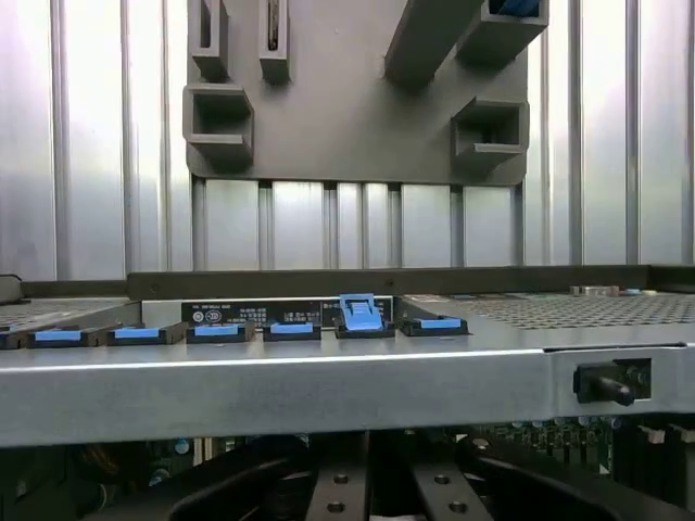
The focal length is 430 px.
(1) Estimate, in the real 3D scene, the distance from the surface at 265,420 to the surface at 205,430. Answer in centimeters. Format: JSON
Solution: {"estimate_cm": 1.3}
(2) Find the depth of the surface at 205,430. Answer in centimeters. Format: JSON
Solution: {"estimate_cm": 9.2}
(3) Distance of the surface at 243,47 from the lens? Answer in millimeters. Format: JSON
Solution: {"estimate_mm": 253}
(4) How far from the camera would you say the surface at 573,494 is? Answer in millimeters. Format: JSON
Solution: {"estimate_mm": 80}
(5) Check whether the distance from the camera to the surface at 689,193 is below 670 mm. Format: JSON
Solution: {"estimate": true}
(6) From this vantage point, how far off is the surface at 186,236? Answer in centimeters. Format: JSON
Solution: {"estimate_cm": 25.7}
